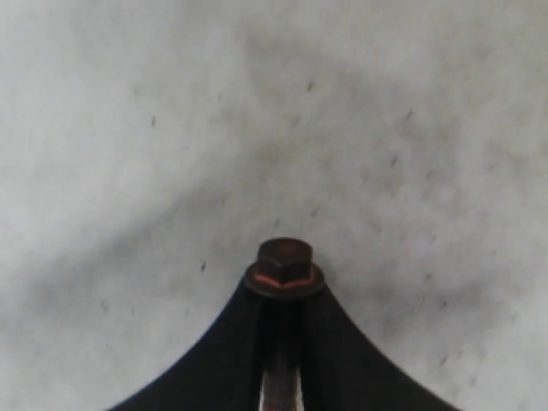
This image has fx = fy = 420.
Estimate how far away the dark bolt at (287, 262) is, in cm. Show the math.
Physical span ≈ 1.3 cm
Endpoints: (257, 262), (311, 262)
Span in the image = 311 - 257 = 54 px
Depth = focal length * physical span / span in the image = 420 * 1.3 / 54 = 10.1 cm
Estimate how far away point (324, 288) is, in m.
0.10
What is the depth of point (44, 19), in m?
0.11
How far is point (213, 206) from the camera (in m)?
0.12
